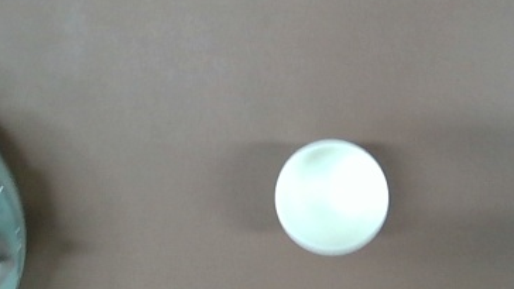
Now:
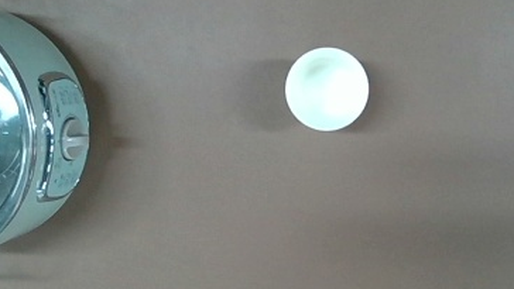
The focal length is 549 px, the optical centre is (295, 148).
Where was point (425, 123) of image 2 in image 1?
[461, 220]
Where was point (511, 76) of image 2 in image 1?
out of view
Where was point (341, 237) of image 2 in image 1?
out of view
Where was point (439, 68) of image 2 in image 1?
[479, 150]
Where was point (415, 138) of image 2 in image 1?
[448, 240]
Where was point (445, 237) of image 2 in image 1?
out of view
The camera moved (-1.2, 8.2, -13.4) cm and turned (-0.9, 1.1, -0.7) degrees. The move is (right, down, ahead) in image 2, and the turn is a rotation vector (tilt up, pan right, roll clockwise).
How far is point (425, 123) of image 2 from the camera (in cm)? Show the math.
Same point in image 1: (461, 220)
Lens distortion: small
Corrected for the turn = (461, 220) rotated by (0.9, -1.1, 0.7) degrees = (448, 213)
Shift in y = 213 - 123 = 90 px
Pixels from centre = 213 - 148 = 65 px
Depth = (focal length · move down - pixels from centre · move ahead) / shift = (549 · 8.2 - 65 · (-13.4)) / 90 = (4501.8 - (-871)) / 90 = 5372.8 / 90 = 59.7 cm
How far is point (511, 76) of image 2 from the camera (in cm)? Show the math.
Same point in image 1: out of view, so can't triangulate
Depth by eye ≈ 58.6 cm
